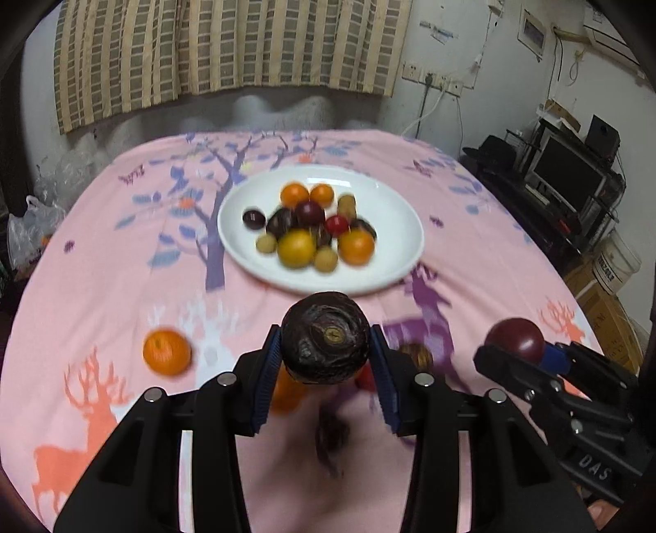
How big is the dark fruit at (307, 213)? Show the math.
Physical size: about 3.3 cm
Edge pixels: (296, 216), (323, 210)
Size in the image = sqrt((323 - 296)^2 + (216 - 210)^2) = 28 px
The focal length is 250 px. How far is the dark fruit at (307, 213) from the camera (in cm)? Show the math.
Depth = focal length * physical size / size in the image = 250 * 3.3 / 28 = 29.5 cm
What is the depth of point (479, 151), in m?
0.972
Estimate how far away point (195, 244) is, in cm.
28.8
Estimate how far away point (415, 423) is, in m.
0.064
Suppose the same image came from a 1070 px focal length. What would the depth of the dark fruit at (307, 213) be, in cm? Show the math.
Depth = focal length * physical size / size in the image = 1070 * 3.3 / 28 = 126.1 cm
